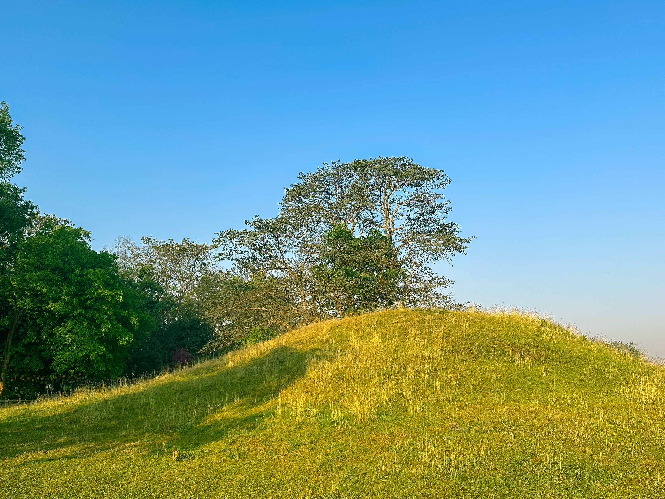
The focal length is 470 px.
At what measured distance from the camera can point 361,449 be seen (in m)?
8.75

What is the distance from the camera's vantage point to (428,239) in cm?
2896

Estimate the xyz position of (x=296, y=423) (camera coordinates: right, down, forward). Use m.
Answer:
(-0.82, 3.97, 10.66)

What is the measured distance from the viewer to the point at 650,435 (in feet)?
28.7

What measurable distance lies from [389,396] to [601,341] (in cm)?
1104

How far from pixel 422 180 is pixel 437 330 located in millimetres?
15537

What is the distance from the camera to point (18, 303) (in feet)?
69.9

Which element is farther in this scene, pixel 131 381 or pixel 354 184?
pixel 354 184

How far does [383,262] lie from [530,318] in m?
9.43

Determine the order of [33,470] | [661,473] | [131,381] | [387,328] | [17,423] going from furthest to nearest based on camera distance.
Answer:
1. [131,381]
2. [387,328]
3. [17,423]
4. [33,470]
5. [661,473]

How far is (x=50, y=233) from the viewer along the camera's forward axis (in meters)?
25.7

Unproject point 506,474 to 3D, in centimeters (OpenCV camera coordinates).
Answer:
(275, 355, 717)

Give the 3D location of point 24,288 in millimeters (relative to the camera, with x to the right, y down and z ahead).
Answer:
(-13785, 1771, 21748)

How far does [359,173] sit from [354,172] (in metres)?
0.37

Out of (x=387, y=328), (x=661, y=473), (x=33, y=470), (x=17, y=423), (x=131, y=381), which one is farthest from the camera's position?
(x=131, y=381)

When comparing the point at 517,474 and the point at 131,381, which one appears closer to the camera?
the point at 517,474

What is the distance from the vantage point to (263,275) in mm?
27890

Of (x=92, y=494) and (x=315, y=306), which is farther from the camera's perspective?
(x=315, y=306)

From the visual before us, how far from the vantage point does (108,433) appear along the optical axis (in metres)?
11.1

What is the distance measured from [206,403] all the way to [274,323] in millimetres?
14985

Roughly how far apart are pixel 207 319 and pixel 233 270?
42.3 feet

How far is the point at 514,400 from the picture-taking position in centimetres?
1153

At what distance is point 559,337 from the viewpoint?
1687 cm
